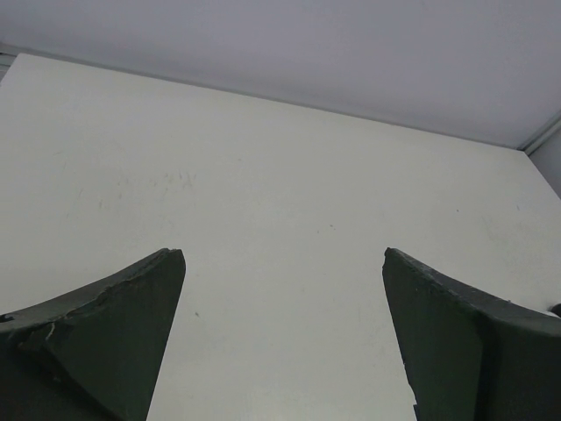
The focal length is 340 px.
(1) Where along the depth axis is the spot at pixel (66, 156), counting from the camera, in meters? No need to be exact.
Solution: Roughly 0.45 m.
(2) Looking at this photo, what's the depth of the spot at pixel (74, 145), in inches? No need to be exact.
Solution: Roughly 18 in.
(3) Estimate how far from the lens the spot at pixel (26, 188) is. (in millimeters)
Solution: Roughly 404 mm from the viewpoint.
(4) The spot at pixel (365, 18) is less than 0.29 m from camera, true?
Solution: no
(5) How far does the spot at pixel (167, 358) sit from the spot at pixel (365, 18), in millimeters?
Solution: Estimated: 601 mm.
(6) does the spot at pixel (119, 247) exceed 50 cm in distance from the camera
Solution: no
